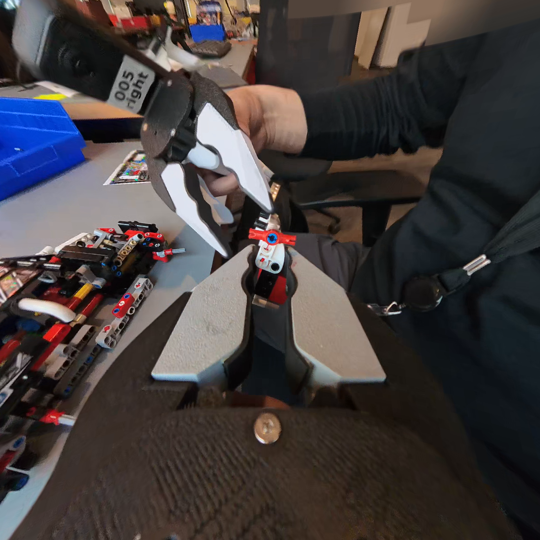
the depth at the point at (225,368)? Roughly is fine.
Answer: Around 7 cm
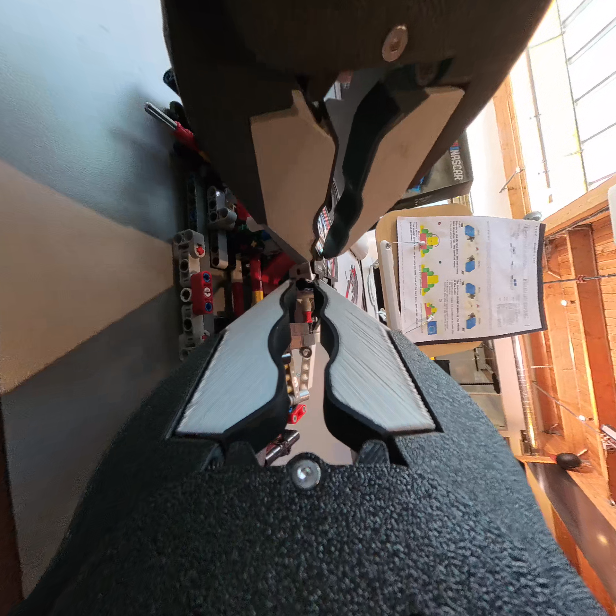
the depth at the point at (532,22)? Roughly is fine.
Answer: Around 6 cm
